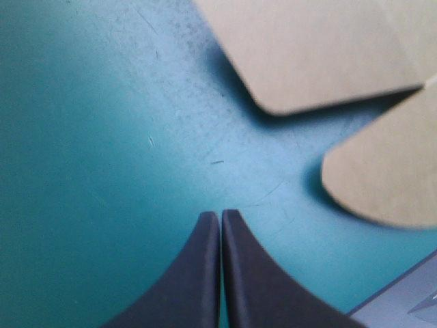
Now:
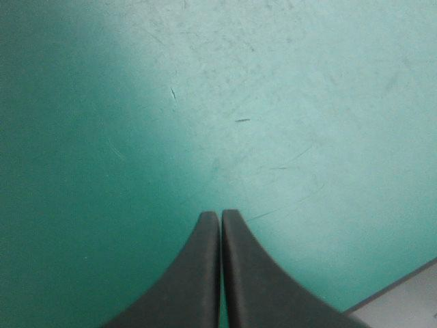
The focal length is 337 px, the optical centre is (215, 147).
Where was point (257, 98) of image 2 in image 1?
[229, 140]
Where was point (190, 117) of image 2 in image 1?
[168, 162]
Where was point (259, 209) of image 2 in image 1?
hidden
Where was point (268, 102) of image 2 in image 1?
[240, 143]
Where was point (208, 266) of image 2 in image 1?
on the gripper
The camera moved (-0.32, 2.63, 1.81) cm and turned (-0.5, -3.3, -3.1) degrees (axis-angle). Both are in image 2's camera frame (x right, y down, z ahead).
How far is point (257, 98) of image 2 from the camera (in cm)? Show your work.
Same point in image 1: (229, 140)
Lens distortion: small
Corrected for the turn = (229, 140) rotated by (0.5, 3.3, 3.1) degrees = (249, 138)
Disparity in y = 138 − 98 = 40 px
Pixels from centre = 138 − 147 = -9 px
Depth = (focal length × move down − pixels from centre × move ahead) / disparity = (337 × 2.63 − (-9) × 1.81) / 40 = (886.31 − (-16.29)) / 40 = 902.6 / 40 = 22.6 cm
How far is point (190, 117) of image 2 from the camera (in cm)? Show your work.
Same point in image 1: (168, 162)
Lens distortion: small
Corrected for the turn = (168, 162) rotated by (0.5, 3.3, 3.1) degrees = (187, 157)
Disparity in y = 157 − 117 = 40 px
Pixels from centre = 157 − 147 = 10 px
Depth = (focal length × move down − pixels from centre × move ahead) / disparity = (337 × 2.63 − 10 × 1.81) / 40 = (886.31 − 18.1) / 40 = 868.21 / 40 = 21.7 cm
